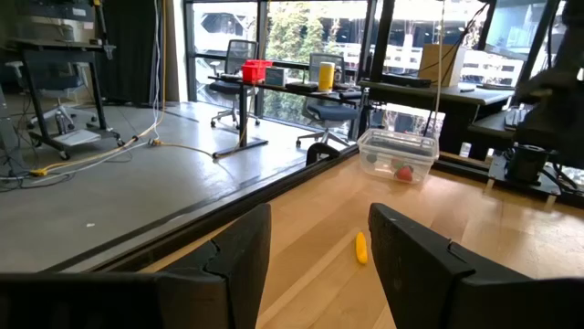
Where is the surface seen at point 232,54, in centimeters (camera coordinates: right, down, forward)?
(-77.8, -141.0, 366.6)

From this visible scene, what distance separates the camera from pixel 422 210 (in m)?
0.523

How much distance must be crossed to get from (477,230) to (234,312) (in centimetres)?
52.1

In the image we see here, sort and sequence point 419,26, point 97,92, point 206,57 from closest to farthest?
1. point 419,26
2. point 97,92
3. point 206,57

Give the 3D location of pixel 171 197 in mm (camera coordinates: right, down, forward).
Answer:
(-912, 221, 2172)

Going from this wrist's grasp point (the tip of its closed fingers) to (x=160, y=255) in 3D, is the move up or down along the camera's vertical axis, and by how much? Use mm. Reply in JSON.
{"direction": "down", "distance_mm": 85}

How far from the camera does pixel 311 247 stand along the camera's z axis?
403 mm

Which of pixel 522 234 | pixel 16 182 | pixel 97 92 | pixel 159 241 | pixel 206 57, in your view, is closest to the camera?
pixel 159 241

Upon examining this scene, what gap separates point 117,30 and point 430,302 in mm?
5222

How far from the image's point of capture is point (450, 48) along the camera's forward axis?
109.9 cm

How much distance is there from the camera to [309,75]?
3.036m

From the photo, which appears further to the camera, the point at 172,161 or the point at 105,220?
the point at 172,161

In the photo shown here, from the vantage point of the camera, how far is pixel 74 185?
7.263 feet

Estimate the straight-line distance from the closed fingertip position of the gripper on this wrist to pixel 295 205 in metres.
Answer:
0.396

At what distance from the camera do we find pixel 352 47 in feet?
11.102

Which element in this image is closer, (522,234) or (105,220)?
(522,234)

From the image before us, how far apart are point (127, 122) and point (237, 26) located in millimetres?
1986

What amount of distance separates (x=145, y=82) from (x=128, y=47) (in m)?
0.520

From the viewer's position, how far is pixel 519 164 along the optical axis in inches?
24.84

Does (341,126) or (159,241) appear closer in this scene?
(159,241)

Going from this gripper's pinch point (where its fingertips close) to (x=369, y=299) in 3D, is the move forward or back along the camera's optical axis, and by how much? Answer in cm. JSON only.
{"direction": "forward", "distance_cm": 21.6}

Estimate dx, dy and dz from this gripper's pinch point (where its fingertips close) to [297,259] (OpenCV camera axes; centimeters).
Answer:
(-0.6, 9.7, 26.7)

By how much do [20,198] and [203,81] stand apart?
10.577 ft

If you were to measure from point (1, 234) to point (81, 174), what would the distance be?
2.791 ft

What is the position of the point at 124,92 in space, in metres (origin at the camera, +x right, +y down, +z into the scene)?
(-2.595, -1.143, 4.469)

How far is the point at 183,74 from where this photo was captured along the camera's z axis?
4.720 meters

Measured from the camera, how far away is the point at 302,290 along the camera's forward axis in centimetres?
33.0
